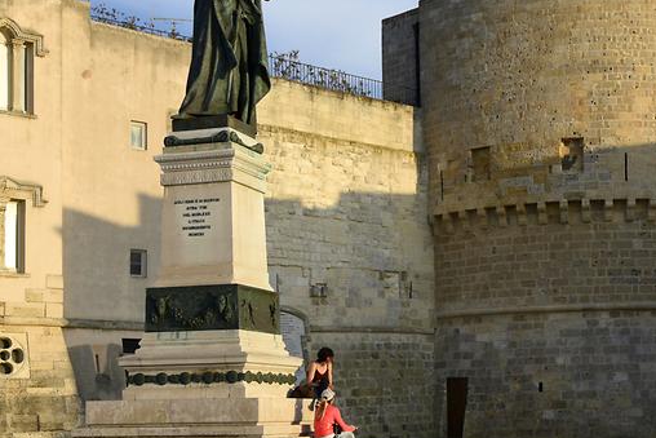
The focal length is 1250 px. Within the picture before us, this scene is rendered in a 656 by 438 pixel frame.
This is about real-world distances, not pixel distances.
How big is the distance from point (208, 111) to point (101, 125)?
44.7 feet

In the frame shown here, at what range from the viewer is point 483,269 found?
31.4m

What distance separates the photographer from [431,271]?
32.5 meters

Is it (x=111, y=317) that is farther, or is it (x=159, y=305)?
(x=111, y=317)

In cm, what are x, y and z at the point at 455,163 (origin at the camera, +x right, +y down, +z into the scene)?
(324, -142, 3186)

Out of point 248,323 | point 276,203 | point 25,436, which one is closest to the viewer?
point 248,323

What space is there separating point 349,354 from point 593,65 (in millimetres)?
9188

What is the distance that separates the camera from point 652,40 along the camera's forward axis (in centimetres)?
3030

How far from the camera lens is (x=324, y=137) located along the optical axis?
3072 centimetres

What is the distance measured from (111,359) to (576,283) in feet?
36.9

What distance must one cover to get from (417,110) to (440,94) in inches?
32.5

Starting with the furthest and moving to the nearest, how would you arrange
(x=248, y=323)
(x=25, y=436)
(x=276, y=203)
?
(x=276, y=203), (x=25, y=436), (x=248, y=323)

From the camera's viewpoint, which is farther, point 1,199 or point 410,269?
point 410,269

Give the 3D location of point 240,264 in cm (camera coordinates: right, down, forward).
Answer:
(-91, 47, 1326)

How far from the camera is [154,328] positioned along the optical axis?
13.3m

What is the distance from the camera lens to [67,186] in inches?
1035

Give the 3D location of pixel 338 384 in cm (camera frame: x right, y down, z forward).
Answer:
(26, 394, 2987)

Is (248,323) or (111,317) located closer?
(248,323)

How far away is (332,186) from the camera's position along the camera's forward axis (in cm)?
3073

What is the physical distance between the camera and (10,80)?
25926 mm

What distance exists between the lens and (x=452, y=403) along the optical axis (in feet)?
103

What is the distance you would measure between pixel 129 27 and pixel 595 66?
11.0 meters

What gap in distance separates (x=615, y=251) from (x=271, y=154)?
859 cm
